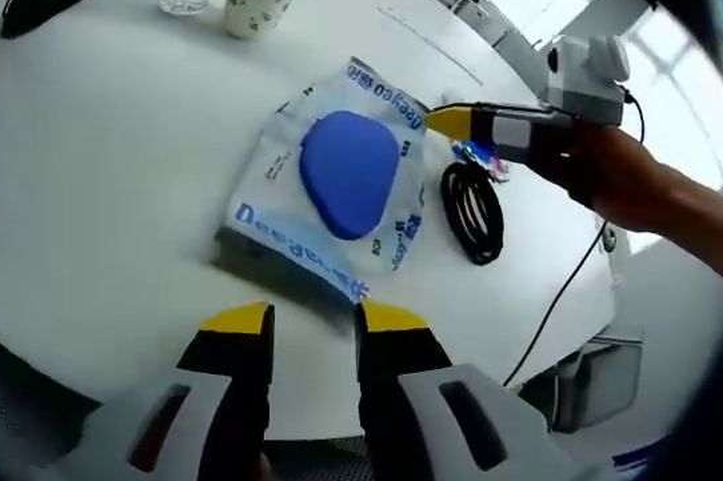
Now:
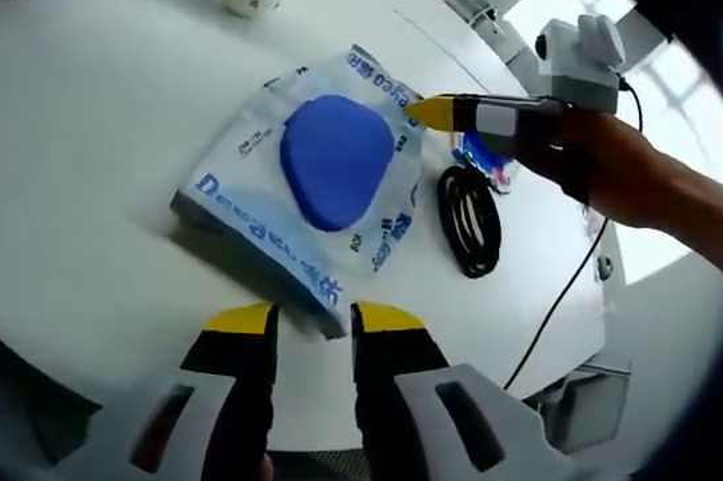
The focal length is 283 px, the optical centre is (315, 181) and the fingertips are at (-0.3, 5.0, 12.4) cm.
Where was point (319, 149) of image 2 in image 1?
[334, 165]
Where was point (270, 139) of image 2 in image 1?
[289, 161]
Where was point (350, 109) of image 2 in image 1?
[355, 122]
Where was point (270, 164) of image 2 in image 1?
[293, 185]
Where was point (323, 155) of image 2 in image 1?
[339, 169]
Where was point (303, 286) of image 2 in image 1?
[339, 291]
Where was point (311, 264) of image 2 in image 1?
[341, 271]
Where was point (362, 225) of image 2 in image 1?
[379, 230]
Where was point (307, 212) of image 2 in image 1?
[331, 225]
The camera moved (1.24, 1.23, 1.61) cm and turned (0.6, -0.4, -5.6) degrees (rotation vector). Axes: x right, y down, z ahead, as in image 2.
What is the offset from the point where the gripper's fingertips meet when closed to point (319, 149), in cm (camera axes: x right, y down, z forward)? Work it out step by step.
In image 1: (334, 165)
Lens distortion: small
Without the rotation = (334, 165) rotated by (-0.6, 0.4, 5.6) degrees = (337, 170)
Parallax in y = 170 - 149 = 21 px
Pixels from centre = 170 - 181 = -11 px
Depth = (focal length * move down - pixels from centre * move ahead) / parallax = (283 * 1.23 - (-11) * 1.61) / 21 = (348.09 - (-17.71)) / 21 = 365.8 / 21 = 17.4 cm
Right of the camera = (x - centre x) * depth / focal length = (319 - 315) * 17.4 / 283 = 0.2 cm
Down from the camera = (y - centre y) * depth / focal length = (149 - 181) * 17.4 / 283 = -2.0 cm
Offset = (right, down, depth) - fingertips = (0.2, -2.0, 17.4) - (-0.3, 5.0, 12.4) = (0.5, -7.0, 5.0) cm
Between the fingers? no
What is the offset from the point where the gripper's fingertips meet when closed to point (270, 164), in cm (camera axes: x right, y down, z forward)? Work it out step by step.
In image 1: (293, 185)
Lens distortion: small
Without the rotation = (293, 185) rotated by (-0.6, 0.4, 5.6) degrees = (295, 186)
Parallax in x = 295 - 270 = 25 px
Pixels from centre = 295 - 315 = -20 px
Depth = (focal length * move right - pixels from centre * move ahead) / parallax = (283 * 1.24 - (-20) * 1.61) / 25 = (350.92 - (-32.2)) / 25 = 383.12 / 25 = 15.3 cm
Right of the camera = (x - centre x) * depth / focal length = (270 - 315) * 15.3 / 283 = -2.4 cm
Down from the camera = (y - centre y) * depth / focal length = (164 - 181) * 15.3 / 283 = -0.9 cm
Offset = (right, down, depth) - fingertips = (-2.4, -0.9, 15.3) - (-0.3, 5.0, 12.4) = (-2.1, -5.9, 2.9) cm
Between the fingers? no
